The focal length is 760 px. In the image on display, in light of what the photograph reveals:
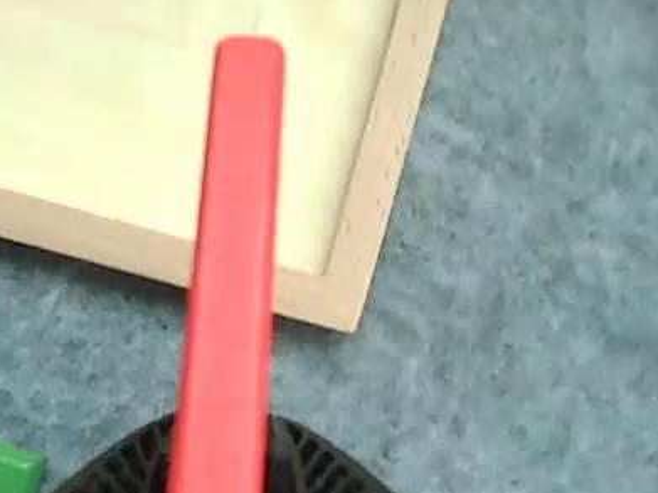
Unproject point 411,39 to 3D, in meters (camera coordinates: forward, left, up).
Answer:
(0.160, -0.017, 0.042)

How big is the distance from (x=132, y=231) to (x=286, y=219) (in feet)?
0.11

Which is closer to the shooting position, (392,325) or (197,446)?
(197,446)

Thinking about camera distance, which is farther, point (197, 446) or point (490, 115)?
point (490, 115)

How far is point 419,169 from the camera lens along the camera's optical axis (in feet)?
0.55

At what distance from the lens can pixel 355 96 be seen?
16.5 cm

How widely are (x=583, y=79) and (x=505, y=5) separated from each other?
0.076 feet

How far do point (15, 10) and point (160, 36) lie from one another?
3.1 cm

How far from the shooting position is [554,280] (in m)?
0.17

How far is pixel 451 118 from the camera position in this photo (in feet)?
0.56

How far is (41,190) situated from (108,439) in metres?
0.06

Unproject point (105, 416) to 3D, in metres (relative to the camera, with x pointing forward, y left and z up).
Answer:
(0.161, 0.049, -0.037)

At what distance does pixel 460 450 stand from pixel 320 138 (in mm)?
74

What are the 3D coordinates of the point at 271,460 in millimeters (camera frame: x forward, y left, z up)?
(111, 8, -32)

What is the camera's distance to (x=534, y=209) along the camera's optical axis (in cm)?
16.9

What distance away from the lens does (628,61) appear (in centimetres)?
17.2

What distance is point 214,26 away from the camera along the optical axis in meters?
0.16

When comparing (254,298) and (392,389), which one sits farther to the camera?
(392,389)

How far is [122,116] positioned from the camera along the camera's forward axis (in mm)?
162

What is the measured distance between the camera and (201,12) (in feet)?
0.54

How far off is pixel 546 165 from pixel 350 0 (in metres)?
0.06
